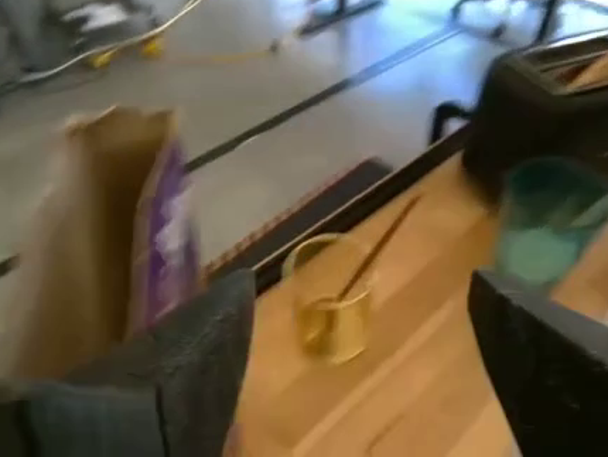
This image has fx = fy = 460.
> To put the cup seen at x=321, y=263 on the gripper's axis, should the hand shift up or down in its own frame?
down
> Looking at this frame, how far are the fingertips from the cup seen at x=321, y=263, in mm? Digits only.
435
